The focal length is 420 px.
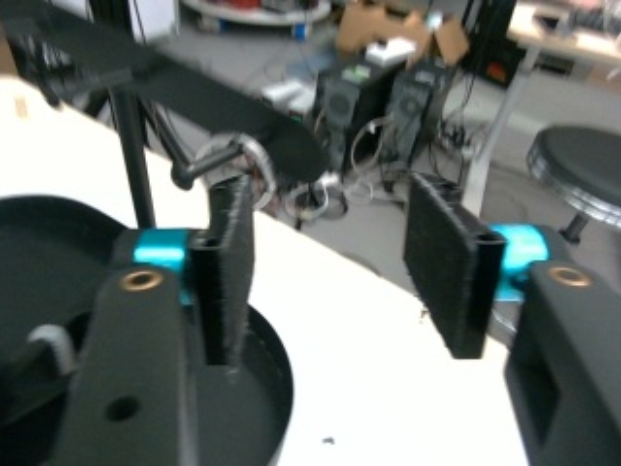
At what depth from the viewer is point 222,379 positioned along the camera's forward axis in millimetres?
262

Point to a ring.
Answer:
(249, 164)

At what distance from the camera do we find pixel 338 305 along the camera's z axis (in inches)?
12.92

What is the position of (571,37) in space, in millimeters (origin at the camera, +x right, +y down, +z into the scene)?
(659, -493, 1080)

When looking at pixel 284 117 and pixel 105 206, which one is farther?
pixel 105 206

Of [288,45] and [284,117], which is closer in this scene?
[284,117]

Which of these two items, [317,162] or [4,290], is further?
[4,290]

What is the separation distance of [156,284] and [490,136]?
1.666 m

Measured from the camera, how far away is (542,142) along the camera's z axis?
2.744 feet

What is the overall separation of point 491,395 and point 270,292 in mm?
171

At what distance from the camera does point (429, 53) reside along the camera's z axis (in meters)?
2.144

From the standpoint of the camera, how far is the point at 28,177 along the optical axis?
385 mm

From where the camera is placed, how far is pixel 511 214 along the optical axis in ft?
5.186

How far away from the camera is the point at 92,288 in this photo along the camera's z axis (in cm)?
30.1

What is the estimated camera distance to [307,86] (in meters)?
1.663

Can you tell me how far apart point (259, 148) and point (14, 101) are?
0.486 metres

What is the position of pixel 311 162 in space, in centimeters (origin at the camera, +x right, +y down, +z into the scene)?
(0.0, -2.4, 14.2)

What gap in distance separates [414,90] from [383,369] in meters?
1.356
